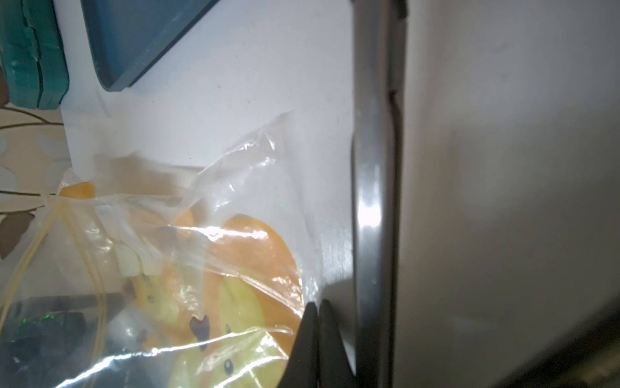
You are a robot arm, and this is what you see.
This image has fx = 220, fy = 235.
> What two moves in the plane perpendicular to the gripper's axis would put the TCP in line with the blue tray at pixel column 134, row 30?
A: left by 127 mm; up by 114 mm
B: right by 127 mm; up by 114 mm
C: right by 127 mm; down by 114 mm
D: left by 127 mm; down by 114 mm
A
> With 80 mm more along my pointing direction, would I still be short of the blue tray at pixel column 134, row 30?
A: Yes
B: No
A
